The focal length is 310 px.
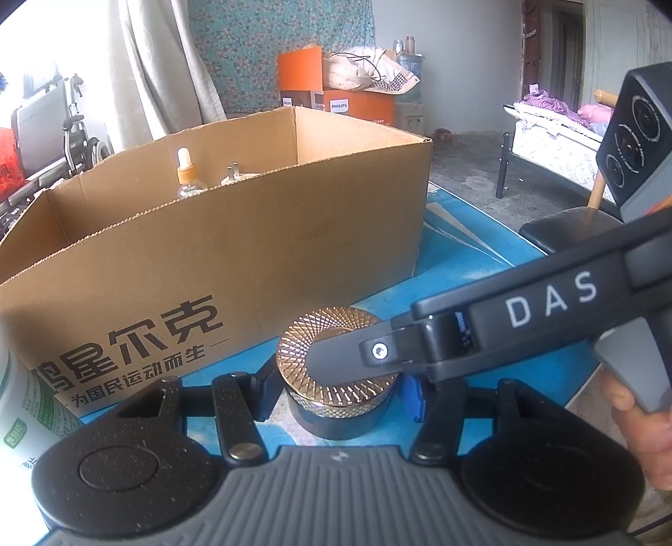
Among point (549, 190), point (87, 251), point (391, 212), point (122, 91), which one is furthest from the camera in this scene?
point (549, 190)

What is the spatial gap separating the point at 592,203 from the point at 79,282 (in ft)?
2.81

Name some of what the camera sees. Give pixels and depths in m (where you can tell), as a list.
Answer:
- bed (558,139): 1.031 m
- curtain (151,67): 0.795 m
- folded wheelchair (77,139)

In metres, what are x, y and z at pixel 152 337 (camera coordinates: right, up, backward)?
(-0.106, -0.029, -0.155)

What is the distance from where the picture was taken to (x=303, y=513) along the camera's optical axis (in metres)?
0.04

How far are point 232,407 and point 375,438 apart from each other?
10.1cm

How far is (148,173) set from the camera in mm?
279

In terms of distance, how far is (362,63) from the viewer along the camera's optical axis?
48.38 inches

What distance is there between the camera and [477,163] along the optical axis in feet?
6.34

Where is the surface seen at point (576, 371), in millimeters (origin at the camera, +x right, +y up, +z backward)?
(174, -62, -172)

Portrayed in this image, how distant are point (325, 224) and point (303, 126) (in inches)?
8.29

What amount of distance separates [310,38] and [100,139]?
141.8cm

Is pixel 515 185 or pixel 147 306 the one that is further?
pixel 515 185

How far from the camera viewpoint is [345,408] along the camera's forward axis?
118 millimetres

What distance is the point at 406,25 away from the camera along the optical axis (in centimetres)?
175.4

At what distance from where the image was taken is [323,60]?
44.91 inches

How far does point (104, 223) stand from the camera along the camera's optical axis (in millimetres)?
273

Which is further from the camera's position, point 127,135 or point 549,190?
point 549,190
